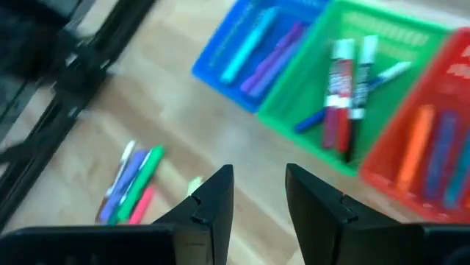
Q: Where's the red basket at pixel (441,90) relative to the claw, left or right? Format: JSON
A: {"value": "right"}
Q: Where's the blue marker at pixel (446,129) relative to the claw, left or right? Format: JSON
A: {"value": "right"}
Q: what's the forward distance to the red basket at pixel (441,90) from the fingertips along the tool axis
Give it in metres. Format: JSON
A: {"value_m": 0.14}
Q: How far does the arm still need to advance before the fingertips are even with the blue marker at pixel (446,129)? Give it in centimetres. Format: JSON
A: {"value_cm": 11}
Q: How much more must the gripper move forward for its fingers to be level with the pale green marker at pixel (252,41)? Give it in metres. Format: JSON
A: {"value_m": 0.25}
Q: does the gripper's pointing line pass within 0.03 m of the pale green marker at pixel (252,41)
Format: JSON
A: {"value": false}
